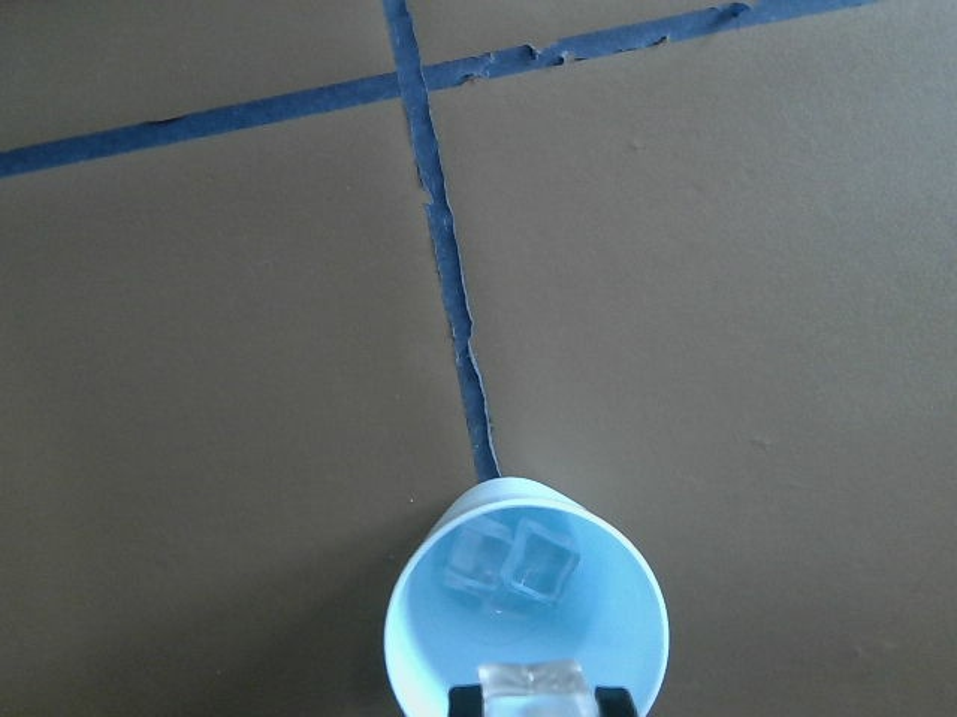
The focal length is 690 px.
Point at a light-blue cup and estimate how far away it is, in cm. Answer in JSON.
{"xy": [519, 578], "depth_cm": 26.2}
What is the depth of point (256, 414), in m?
0.268
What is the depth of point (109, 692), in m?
0.270
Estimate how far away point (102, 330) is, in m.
0.267
